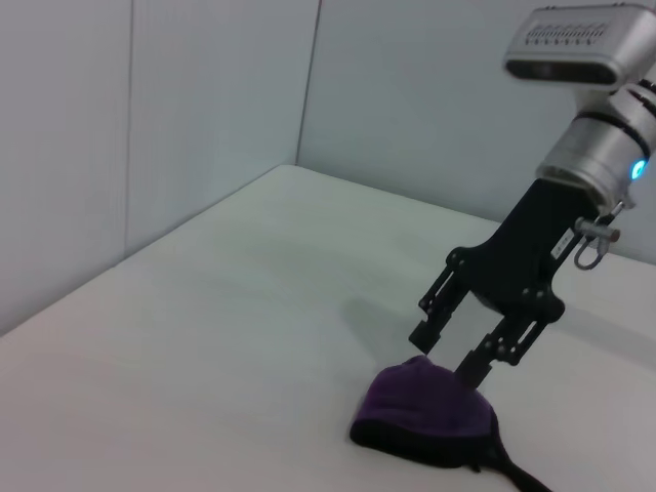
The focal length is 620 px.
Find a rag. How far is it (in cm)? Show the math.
Pixel: (425, 411)
Edge pixels: (448, 467), (472, 388)
Span in pixels = √((472 - 448)² + (467 - 388)²) = 83 px
Real span ≈ 5.7 cm
Depth = focal length · real span / span in pixels = 620 · 5.7 / 83 = 42.6 cm
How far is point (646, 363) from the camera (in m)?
0.57
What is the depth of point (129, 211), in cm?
55.0
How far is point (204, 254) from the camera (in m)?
0.60
